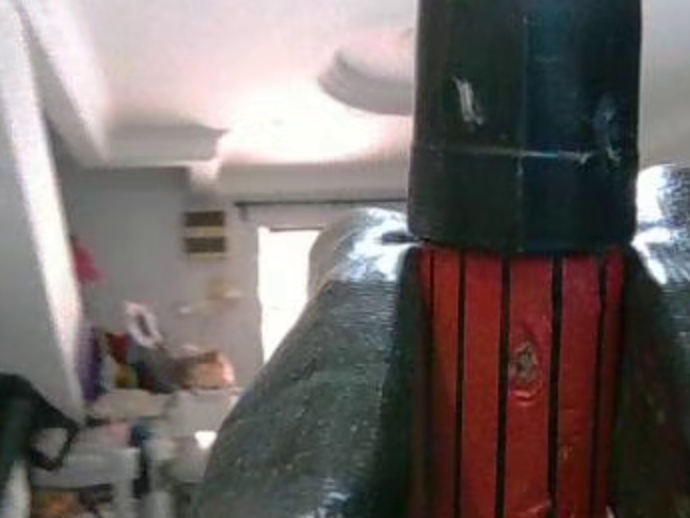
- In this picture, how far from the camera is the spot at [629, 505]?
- 7.3 cm
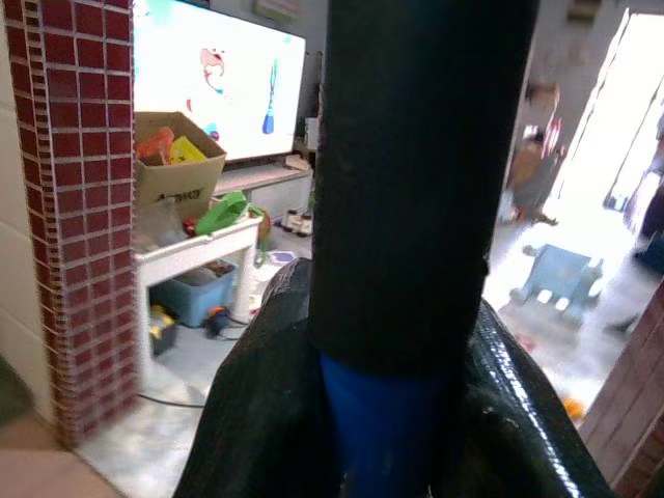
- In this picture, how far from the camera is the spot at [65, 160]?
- 70.7 cm
